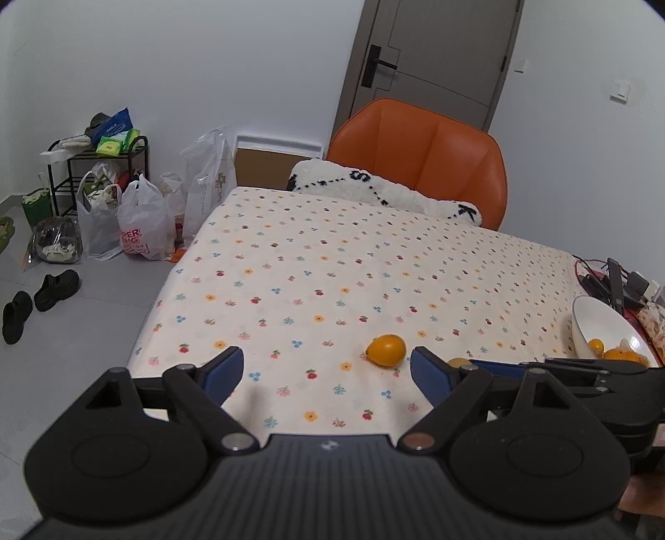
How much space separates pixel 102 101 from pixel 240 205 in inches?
64.92

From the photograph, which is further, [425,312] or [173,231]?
[173,231]

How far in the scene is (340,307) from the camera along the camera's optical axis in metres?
0.258

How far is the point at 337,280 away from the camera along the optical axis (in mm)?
288

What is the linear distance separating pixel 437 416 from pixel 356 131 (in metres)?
0.769

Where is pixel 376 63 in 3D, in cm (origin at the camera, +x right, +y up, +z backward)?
(23.8, 106.7, -126.2)

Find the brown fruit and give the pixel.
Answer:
(457, 362)

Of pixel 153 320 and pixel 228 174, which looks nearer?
pixel 153 320

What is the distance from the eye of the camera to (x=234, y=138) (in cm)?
143.3

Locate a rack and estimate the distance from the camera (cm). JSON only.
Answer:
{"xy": [102, 156], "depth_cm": 116.2}

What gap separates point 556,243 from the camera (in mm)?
1037

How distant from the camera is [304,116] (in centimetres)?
142.2

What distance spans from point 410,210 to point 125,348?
105.1cm

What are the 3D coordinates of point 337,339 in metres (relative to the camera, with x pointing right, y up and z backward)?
(0.006, -0.046, -0.229)

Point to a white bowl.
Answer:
[599,320]

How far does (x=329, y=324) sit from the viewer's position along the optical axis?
0.787 ft

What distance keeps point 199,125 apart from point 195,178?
341 millimetres

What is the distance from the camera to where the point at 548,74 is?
3.165ft

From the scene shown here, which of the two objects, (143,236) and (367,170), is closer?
(367,170)

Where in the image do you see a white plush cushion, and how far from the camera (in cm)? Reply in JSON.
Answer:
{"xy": [387, 191], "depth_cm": 69.4}

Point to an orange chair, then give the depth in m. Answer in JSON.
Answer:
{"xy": [420, 166], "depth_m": 0.765}

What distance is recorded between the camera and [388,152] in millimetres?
753
